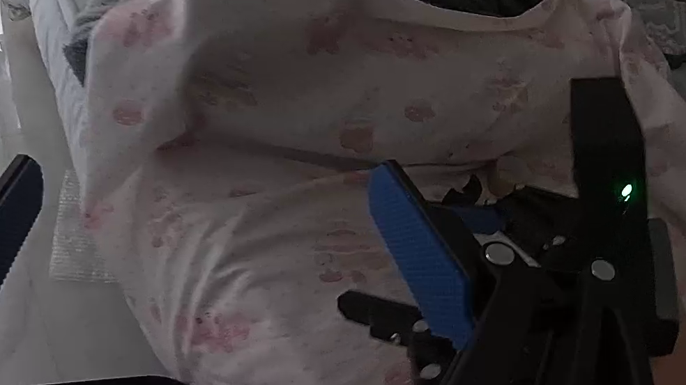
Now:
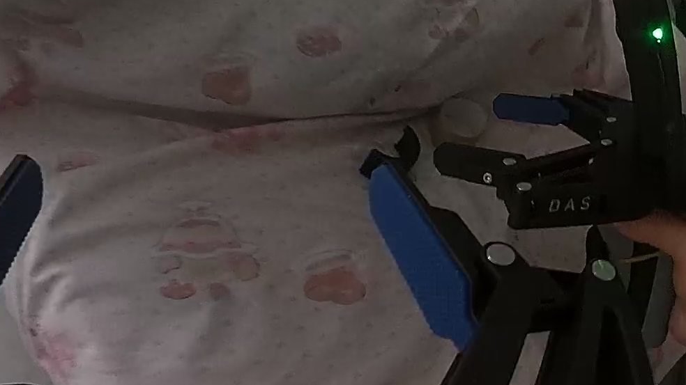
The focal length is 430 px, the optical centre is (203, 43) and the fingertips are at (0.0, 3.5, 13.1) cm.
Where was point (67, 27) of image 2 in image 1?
[242, 89]
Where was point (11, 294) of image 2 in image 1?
[175, 290]
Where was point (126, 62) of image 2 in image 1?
[288, 118]
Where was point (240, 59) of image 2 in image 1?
[367, 121]
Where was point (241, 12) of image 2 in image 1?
[367, 86]
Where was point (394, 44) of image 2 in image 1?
[469, 114]
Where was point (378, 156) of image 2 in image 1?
[454, 194]
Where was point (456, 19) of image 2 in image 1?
[512, 96]
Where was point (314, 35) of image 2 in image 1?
[416, 106]
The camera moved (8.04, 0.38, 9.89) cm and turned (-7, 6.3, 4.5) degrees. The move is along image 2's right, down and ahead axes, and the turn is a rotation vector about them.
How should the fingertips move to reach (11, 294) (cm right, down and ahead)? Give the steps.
Match in image 1: (175, 290)
Lens distortion: too large to triangulate
Depth ≈ 22.7 cm
Right of the camera ≈ -12.7 cm
Down from the camera ≈ 16.6 cm
From the fingertips = (right, down, depth) - fingertips = (-12.7, 16.6, 22.7) - (0.0, 3.5, 13.1) = (-12.7, 13.1, 9.6) cm
Between the fingers? no
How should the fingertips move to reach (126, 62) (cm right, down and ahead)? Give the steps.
Match in image 1: (288, 118)
Lens distortion: small
With the camera's turn undone = (288, 118) rotated by (7, -6.3, -4.5) degrees = (242, 59)
Shift in x = 242 - 126 = 116 px
Pixels from centre = 242 - 203 = 39 px
Depth = (focal length · move right - pixels from centre · move ahead) / shift = (430 · 8.04 - 39 · 9.89) / 116 = (3457.2 - 385.71) / 116 = 3071.49 / 116 = 26.5 cm
Right of the camera = (x - centre x) · depth / focal length = (126 - 203) · 26.5 / 430 = -4.7 cm
Down from the camera = (y - centre y) · depth / focal length = (62 - 43) · 26.5 / 430 = 1.2 cm
From the fingertips = (right, down, depth) - fingertips = (-4.7, 1.2, 26.5) - (0.0, 3.5, 13.1) = (-4.7, -2.3, 13.4) cm
Between the fingers? no
